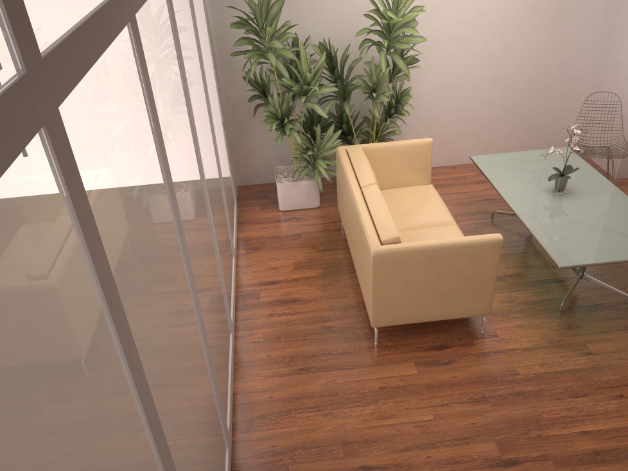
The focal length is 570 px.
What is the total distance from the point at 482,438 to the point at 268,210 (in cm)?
332

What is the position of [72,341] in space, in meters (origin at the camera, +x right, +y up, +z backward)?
(-0.49, -0.21, -1.13)

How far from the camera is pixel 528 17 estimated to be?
581 cm

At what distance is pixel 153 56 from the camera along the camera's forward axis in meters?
2.37

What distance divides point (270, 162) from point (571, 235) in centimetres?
331

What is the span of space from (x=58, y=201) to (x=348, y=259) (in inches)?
155

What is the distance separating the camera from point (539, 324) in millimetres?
4111

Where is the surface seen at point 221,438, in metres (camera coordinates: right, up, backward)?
(-0.50, -1.09, -2.96)

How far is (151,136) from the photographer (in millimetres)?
2131

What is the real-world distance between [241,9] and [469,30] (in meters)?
2.23

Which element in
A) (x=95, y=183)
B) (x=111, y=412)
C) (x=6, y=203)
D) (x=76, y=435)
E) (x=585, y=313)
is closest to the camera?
(x=6, y=203)

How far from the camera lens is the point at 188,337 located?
2380mm

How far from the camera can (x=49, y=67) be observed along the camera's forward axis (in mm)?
1193

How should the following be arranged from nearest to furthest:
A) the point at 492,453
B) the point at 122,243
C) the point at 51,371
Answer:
the point at 51,371, the point at 122,243, the point at 492,453

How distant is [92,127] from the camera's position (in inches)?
57.0

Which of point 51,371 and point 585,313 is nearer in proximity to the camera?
point 51,371

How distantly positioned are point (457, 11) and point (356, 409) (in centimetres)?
409

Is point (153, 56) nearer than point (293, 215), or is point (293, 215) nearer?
point (153, 56)

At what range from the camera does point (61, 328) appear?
1.09 m

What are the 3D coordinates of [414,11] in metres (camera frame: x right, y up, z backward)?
(0.84, 1.86, -4.92)

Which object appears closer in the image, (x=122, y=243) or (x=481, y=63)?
(x=122, y=243)

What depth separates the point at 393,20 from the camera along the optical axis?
4.89 meters

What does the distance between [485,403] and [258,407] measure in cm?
144
